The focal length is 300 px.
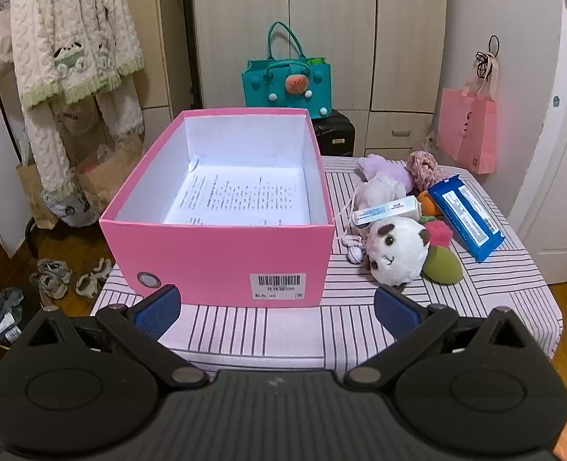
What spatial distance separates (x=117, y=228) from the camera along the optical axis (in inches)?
9.18

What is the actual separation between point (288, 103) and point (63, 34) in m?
0.80

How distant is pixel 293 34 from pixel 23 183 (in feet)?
4.34

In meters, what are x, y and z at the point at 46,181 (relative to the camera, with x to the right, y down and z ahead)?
(-0.765, -0.152, 0.746)

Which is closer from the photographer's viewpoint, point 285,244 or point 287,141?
point 285,244

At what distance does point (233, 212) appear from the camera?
41.8 centimetres

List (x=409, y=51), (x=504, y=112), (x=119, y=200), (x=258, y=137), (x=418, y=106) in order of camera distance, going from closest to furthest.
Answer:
(x=119, y=200)
(x=258, y=137)
(x=504, y=112)
(x=409, y=51)
(x=418, y=106)

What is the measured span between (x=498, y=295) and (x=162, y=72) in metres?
1.33

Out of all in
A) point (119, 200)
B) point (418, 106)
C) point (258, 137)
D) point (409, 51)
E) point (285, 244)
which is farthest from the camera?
point (418, 106)

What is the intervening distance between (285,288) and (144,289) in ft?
0.48

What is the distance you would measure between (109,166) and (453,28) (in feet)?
5.09

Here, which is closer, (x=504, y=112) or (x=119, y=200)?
(x=119, y=200)

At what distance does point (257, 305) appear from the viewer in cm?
30.0

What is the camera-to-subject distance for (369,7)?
0.91 m

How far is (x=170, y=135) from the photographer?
40.2cm

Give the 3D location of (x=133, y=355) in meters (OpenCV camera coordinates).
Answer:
(-0.038, 0.033, 0.066)

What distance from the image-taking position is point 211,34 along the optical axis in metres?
0.92

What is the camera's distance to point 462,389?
0.157 ft

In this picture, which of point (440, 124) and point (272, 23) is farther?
point (440, 124)

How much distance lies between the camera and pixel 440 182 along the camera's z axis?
0.40 m

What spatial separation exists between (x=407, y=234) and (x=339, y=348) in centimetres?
13.1

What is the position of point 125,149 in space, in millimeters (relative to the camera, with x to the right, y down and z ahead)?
(-627, -317, 1054)

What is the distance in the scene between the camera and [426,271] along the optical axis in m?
0.32
